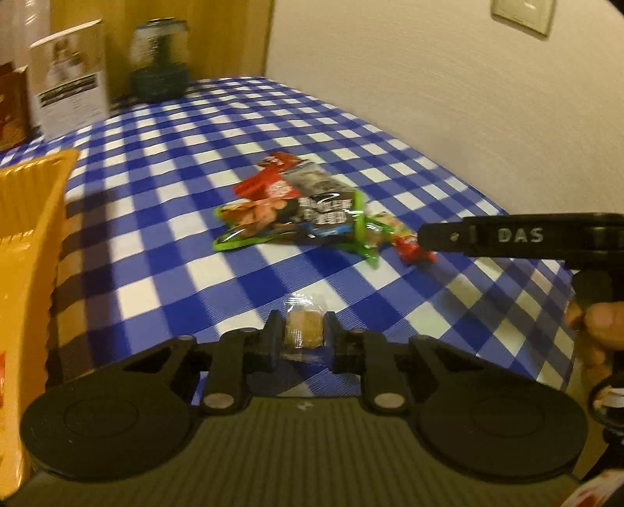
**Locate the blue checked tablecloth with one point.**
(163, 203)

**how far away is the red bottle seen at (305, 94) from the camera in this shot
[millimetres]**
No red bottle in view.

